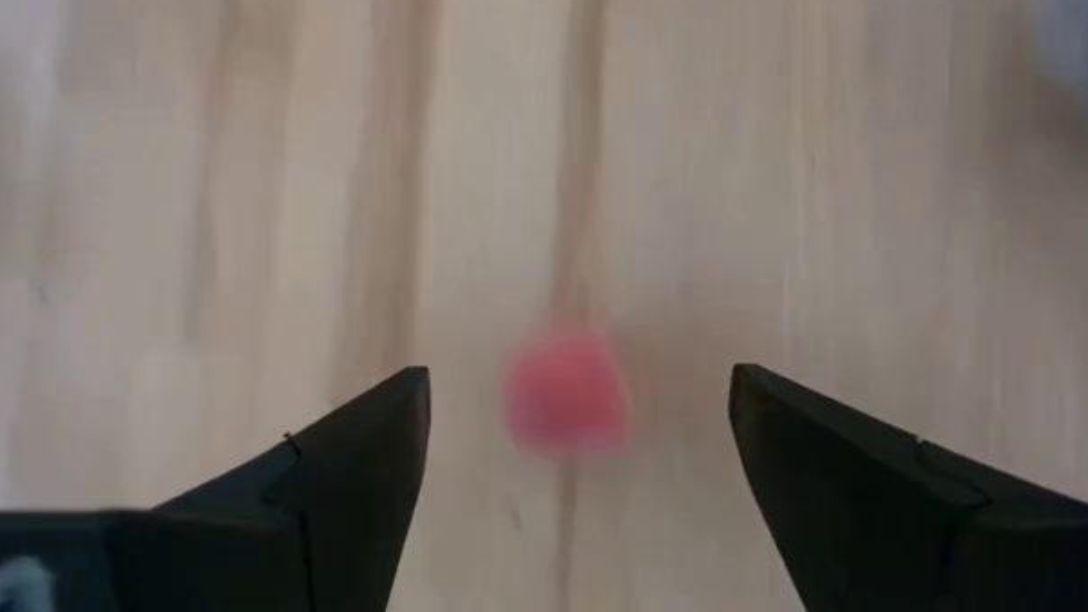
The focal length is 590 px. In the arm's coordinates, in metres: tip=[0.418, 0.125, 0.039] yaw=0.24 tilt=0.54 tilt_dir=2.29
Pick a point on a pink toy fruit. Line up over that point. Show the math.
Pink toy fruit: pixel (565, 406)
Going straight down, the gripper lands at: (607, 380)
Offset right in the picture ≈ -0.011 m
Offset up in the picture ≈ -0.007 m
Picture right, in the arm's axes = (cos(yaw), sin(yaw)) = (cos(0.24), sin(0.24)) = (0.971, 0.238)
Picture up, in the arm's axes = (-sin(yaw), cos(yaw)) = (-0.238, 0.971)
Move = offset right · picture right + offset up · picture up = -0.011 · (0.971, 0.238) + (-0.007) · (-0.238, 0.971) = (-0.009, -0.009) m
Target = tip + move = (0.418, 0.125) + (-0.009, -0.009) = (0.409, 0.116) m
Distance to move = √((-0.009)² + (-0.009)²) = 0.013 m
Lined up before moving (within 0.02 m)? 0.013 < 0.02, so yes
